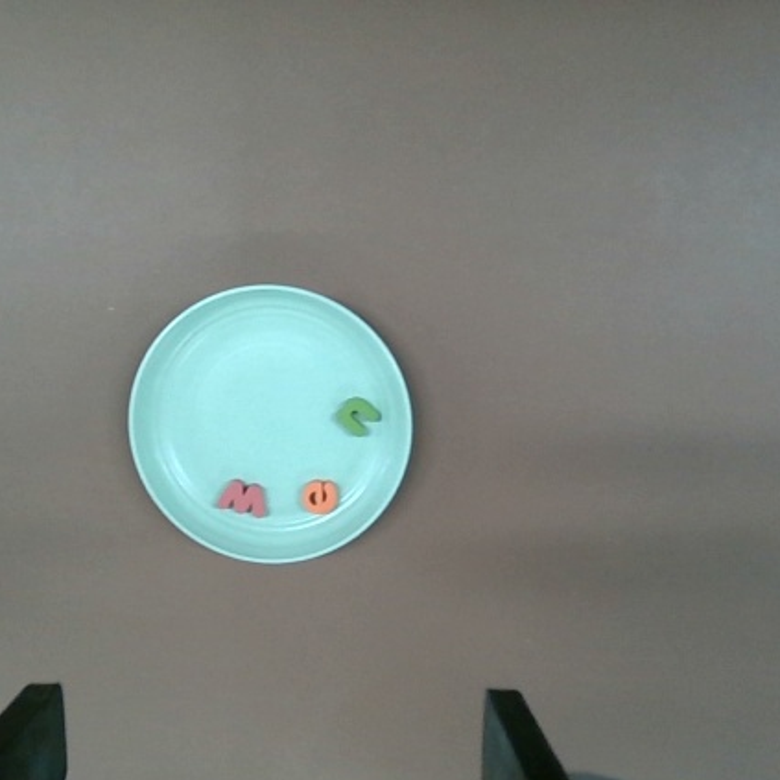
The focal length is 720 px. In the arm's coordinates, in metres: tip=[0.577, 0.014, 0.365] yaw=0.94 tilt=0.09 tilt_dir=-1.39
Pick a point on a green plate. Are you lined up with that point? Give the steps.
Green plate: at (233, 395)
Where the gripper would land: (339, 436)
Offset right in the picture ≈ -0.075 m
Offset up in the picture ≈ 0.030 m
Picture right, in the arm's axes = (cos(yaw), sin(yaw)) = (cos(0.94), sin(0.94)) = (0.590, 0.808)
Picture up, in the arm's axes = (-sin(yaw), cos(yaw)) = (-0.808, 0.590)
Move = offset right · picture right + offset up · picture up = -0.075 · (0.590, 0.808) + 0.030 · (-0.808, 0.590) = (-0.068, -0.043) m
Target = tip + move = (0.577, 0.014) + (-0.068, -0.043) = (0.509, -0.029) m
Length of the move = √((-0.068)² + (-0.043)²) = 0.080 m
Lined up (within 0.02 m)? 0.080 ≥ 0.02, so no
